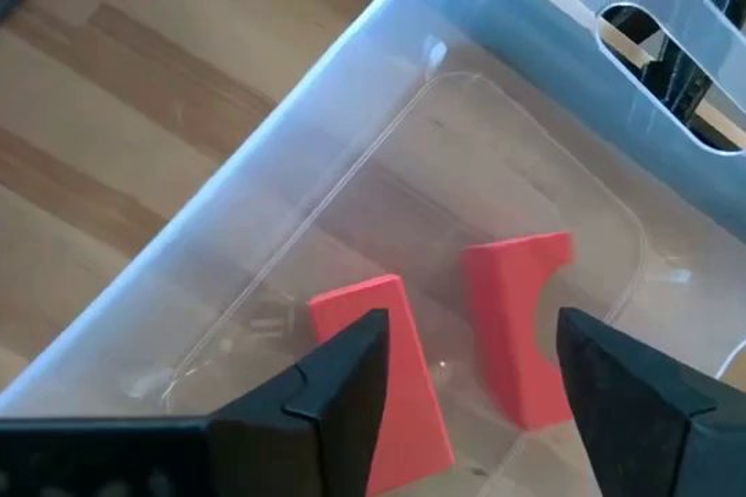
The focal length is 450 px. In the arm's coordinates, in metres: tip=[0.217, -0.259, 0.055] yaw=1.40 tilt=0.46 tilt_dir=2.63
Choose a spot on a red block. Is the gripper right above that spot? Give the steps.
Red block: pixel (511, 267)
Where the gripper would land: (432, 309)
Offset right in the image ~ 0.026 m
Offset up in the image ~ 0.017 m
Image right, in the arm's axes = (cos(yaw), sin(yaw)) = (cos(1.40), sin(1.40)) = (0.170, 0.985)
Image up, in the arm's axes = (-sin(yaw), cos(yaw)) = (-0.985, 0.170)
Move = offset right * image right + offset up * image up = 0.026 * (0.170, 0.985) + 0.017 * (-0.985, 0.170) = (-0.012, 0.028) m
New position = tip + move = (0.217, -0.259) + (-0.012, 0.028) = (0.205, -0.231) m
Distance to move = sqrt((-0.012)**2 + 0.028**2) = 0.030 m
Lined up (within 0.02 m)? 0.030 >= 0.02, so no
